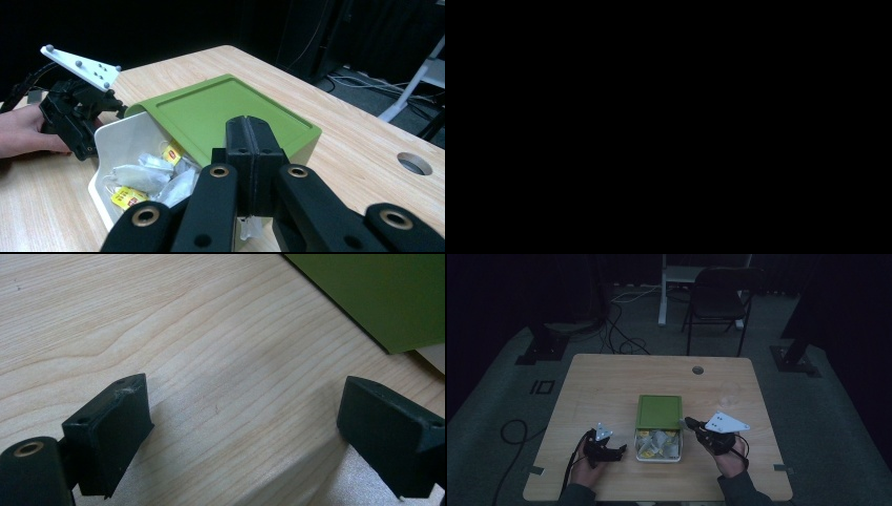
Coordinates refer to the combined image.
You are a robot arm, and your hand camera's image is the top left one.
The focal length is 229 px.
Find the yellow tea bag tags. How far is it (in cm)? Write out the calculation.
Position in the image: (127, 195)
Opposite edges: (113, 202), (140, 190)
Size in the image = √((140 − 113)² + (202 − 190)²) = 30 px
Real size ≈ 3.1 cm
Depth = focal length × real size / size in the image = 229 × 3.1 / 30 = 23.7 cm
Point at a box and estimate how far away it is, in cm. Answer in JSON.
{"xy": [112, 142], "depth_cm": 22.7}
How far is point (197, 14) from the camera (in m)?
1.238
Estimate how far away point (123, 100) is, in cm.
44.9
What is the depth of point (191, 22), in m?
1.235
